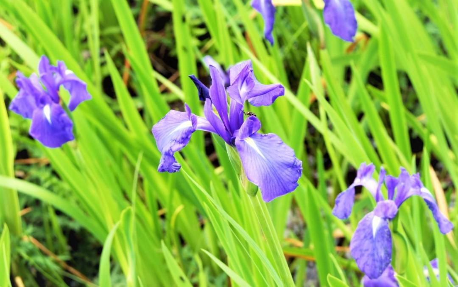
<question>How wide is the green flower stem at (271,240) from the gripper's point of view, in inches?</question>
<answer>Approx. 0.3 inches</answer>
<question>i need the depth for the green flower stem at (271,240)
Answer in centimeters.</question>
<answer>Approx. 60.4 centimeters</answer>
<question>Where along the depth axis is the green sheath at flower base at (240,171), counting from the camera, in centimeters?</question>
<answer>Approx. 58.4 centimeters</answer>
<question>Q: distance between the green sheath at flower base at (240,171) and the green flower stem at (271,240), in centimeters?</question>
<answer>Approx. 6.1 centimeters</answer>
